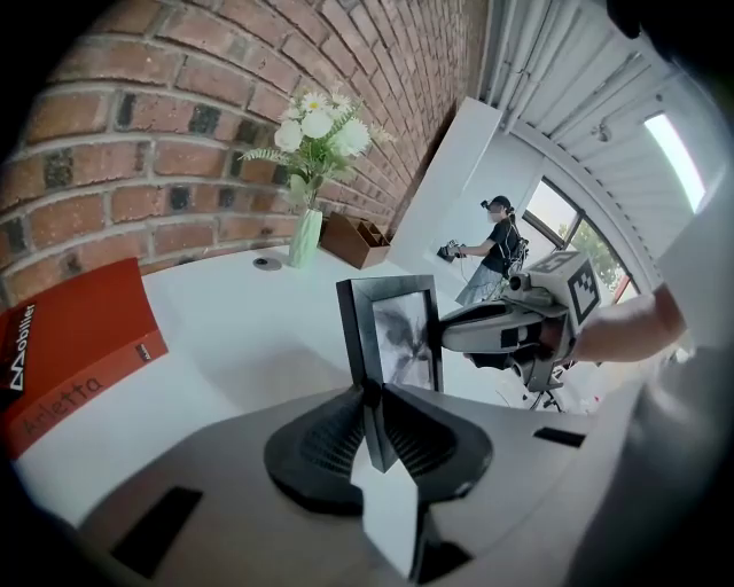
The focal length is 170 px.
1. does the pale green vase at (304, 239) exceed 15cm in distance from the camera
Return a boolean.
True
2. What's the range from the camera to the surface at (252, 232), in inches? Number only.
13
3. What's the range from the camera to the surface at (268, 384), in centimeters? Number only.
15
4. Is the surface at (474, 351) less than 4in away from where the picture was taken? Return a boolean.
False
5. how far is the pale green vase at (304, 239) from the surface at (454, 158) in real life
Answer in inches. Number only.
43
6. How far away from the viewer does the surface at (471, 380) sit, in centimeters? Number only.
29
